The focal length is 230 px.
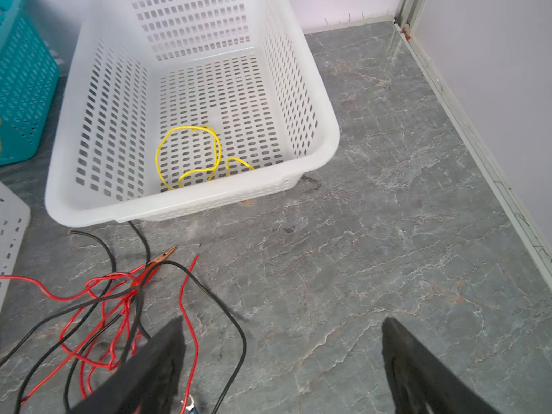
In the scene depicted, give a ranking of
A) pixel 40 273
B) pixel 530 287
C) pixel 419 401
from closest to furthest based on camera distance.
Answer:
1. pixel 419 401
2. pixel 530 287
3. pixel 40 273

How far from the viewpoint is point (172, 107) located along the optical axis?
367mm

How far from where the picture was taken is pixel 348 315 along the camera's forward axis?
0.245 metres

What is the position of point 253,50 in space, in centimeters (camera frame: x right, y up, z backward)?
(-3.9, 25.7, -40.1)

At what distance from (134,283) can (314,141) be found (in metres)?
0.246

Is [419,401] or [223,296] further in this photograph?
[223,296]

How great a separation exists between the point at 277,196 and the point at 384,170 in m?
0.146

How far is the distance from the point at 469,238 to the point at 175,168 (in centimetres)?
37.9

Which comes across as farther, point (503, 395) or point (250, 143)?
point (250, 143)

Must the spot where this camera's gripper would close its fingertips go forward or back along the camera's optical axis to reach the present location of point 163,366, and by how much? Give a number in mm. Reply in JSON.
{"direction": "back", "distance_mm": 17}

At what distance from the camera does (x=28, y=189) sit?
1.109ft

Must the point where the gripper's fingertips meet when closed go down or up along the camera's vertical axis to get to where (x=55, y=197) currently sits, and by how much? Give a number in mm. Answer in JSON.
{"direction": "up", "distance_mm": 55}

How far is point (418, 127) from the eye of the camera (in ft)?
1.069

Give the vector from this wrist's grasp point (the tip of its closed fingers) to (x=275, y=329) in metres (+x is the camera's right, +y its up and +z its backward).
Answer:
(-0.002, -0.072, -0.150)

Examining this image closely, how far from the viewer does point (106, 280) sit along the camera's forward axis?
28.0cm

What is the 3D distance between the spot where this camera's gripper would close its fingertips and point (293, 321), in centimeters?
16.5

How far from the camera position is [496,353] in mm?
222

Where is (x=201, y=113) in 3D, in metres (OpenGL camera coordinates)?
(-0.115, 0.137, -0.359)

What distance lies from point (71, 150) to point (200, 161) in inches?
5.36

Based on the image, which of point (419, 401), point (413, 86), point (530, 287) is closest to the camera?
point (419, 401)

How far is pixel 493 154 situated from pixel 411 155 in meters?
0.131

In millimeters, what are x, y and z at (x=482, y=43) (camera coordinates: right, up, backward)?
(293, 217, -312)

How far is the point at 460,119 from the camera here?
1.126ft

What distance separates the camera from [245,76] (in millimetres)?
383

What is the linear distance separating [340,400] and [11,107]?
1.699ft

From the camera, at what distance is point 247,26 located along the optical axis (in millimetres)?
381

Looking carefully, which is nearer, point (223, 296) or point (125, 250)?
point (223, 296)
